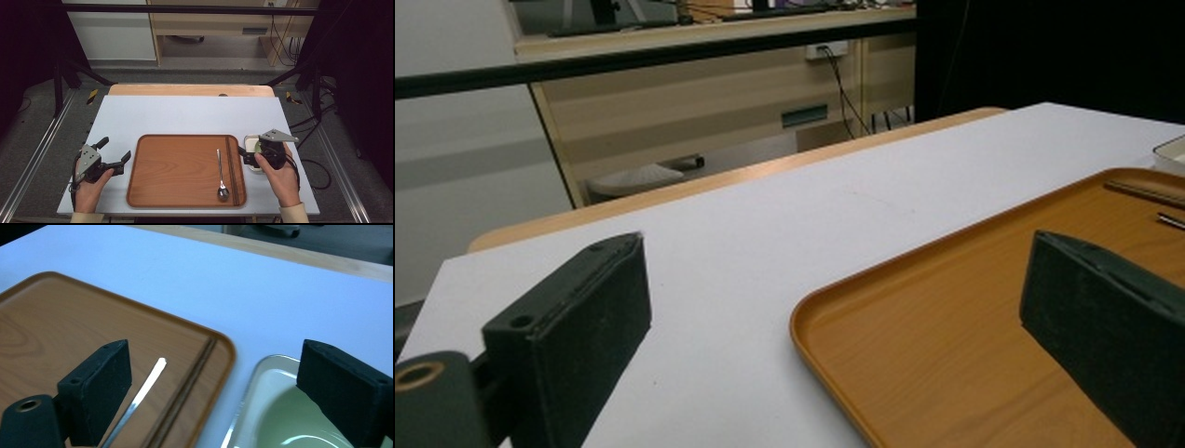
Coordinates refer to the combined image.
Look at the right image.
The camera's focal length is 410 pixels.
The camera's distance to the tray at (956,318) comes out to 233 mm.
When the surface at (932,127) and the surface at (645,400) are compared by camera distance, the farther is the surface at (932,127).
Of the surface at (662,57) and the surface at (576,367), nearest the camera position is the surface at (576,367).
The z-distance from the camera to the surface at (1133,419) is 68 mm.
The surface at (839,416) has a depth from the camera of 187 mm.
